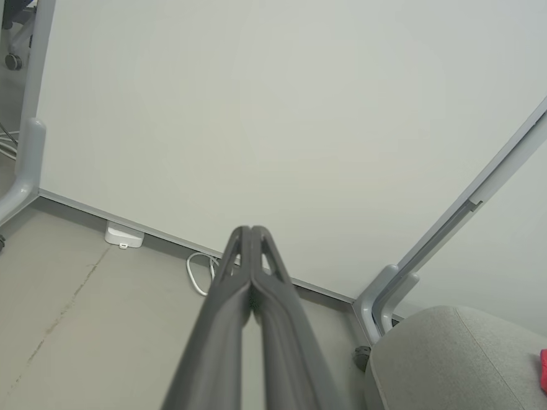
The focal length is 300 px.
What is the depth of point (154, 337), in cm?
62.8
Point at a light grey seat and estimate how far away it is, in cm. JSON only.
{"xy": [453, 392], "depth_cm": 48.8}
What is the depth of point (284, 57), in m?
0.586
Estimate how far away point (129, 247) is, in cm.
80.3
